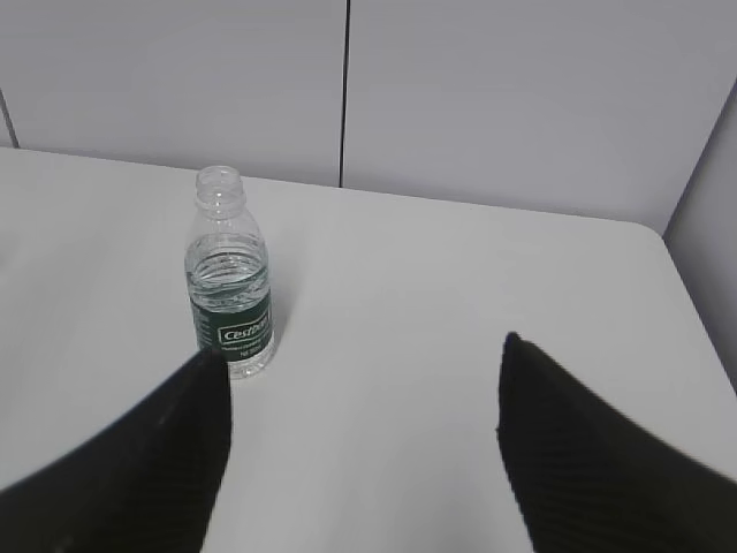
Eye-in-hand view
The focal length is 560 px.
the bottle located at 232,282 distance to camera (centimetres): 40.2
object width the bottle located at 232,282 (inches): 2.3
